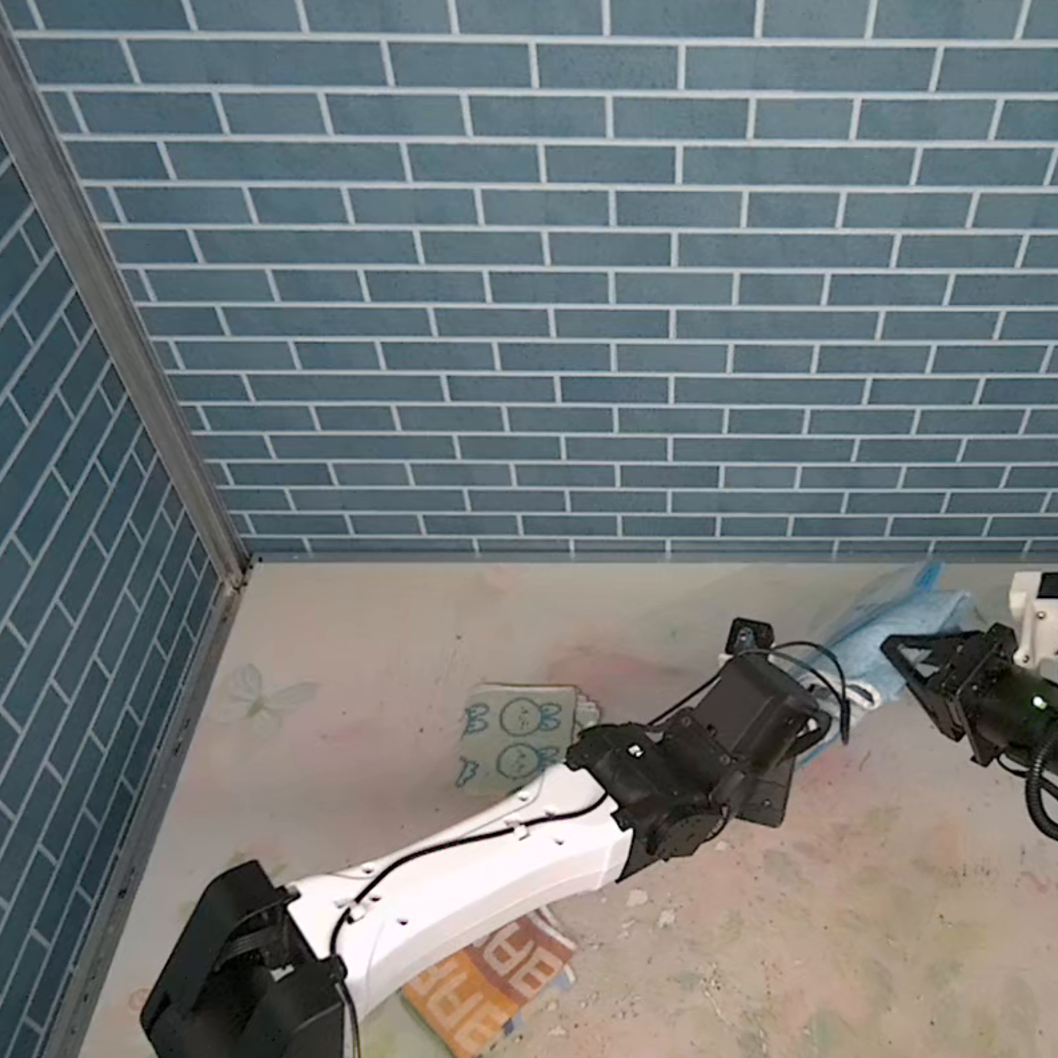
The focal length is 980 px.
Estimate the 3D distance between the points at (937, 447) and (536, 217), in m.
0.516
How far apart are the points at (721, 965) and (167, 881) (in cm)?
54.8
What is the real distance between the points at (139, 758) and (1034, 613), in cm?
92.6
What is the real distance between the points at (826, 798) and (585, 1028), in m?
0.334
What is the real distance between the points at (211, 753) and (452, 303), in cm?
54.3
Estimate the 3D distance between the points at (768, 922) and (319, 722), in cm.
53.4
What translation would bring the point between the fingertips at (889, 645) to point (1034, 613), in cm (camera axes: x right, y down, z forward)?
9.4, -2.3, -5.1
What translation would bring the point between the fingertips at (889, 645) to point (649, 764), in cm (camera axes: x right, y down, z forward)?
-18.4, 7.0, -18.4
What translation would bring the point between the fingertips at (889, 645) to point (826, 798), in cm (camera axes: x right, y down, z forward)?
-0.7, 15.9, 25.3
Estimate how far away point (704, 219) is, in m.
0.935
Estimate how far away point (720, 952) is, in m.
0.913
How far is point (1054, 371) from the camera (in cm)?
106.8
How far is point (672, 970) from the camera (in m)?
0.904
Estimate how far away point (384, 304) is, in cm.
100.0
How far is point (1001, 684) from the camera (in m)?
0.671
